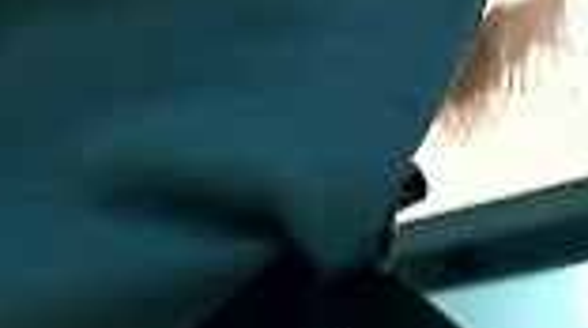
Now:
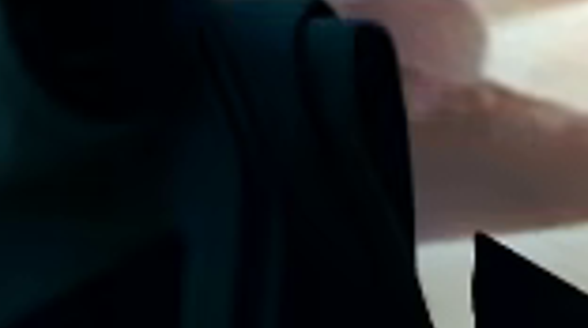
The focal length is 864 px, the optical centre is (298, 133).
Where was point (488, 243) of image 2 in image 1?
on the gripper
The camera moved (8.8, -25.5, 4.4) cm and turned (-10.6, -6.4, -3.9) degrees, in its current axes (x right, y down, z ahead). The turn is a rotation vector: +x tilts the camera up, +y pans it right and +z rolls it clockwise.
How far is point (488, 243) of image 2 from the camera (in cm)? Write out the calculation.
Same point in image 1: it moves with the camera, so can't triangulate
Estimated depth ≈ 16.1 cm
